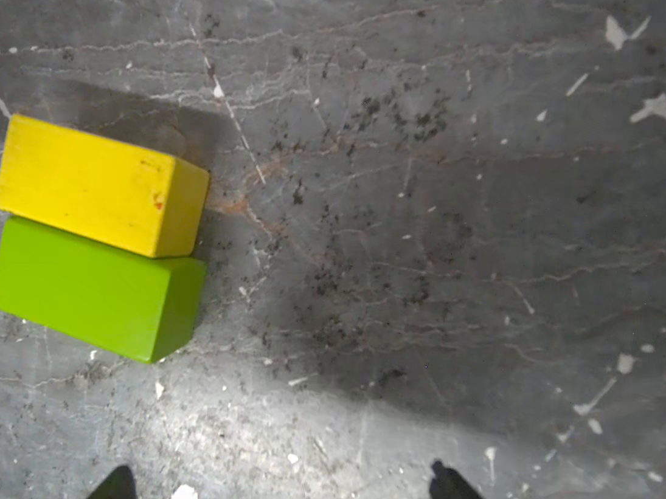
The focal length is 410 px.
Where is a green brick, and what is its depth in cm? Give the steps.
Location: (114, 298)
Endpoints: (83, 340), (106, 245)
Size in the image = sqrt((106 - 83)^2 + (340 - 245)^2) = 98 px
Real size ≈ 2.9 cm
Depth = focal length * real size / size in the image = 410 * 2.9 / 98 = 12.1 cm
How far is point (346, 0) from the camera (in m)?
0.139
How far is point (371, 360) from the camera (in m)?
0.139
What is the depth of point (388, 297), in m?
0.138
